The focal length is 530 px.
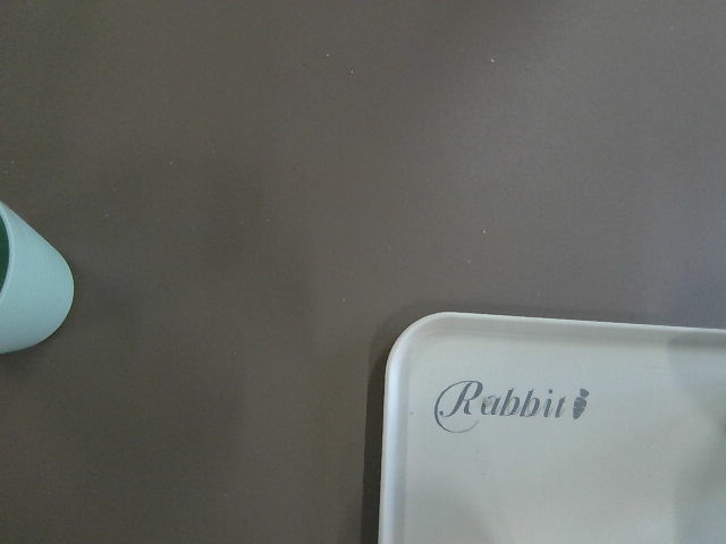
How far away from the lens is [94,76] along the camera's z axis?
0.944 feet

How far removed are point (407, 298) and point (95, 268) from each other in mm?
164

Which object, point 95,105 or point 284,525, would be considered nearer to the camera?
point 284,525

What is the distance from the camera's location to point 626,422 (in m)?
0.295

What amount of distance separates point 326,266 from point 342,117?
88 millimetres

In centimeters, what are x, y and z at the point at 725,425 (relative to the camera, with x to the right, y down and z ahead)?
(20.8, 8.7, 30.2)

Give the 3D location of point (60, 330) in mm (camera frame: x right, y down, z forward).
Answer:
(-152, 28, 265)

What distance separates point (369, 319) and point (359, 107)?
0.403 feet

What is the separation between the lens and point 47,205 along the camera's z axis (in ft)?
0.898

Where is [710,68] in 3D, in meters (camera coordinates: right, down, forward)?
(0.226, -0.135, 0.342)

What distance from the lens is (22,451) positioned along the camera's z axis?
0.833 feet

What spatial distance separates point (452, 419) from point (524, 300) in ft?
0.259

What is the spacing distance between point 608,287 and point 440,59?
168 millimetres

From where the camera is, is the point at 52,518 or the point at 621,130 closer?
the point at 52,518

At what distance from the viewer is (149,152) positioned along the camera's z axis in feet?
0.935

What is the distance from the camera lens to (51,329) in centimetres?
25.3

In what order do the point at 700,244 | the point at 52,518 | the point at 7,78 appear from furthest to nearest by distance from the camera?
the point at 700,244 → the point at 7,78 → the point at 52,518

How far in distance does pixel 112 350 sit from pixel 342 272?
124 mm

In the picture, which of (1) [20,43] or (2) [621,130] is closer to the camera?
(1) [20,43]

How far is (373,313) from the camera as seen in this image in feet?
0.943

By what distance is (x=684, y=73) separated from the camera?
33.9 centimetres

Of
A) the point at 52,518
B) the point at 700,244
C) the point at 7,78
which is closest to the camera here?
the point at 52,518

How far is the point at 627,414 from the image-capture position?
296mm
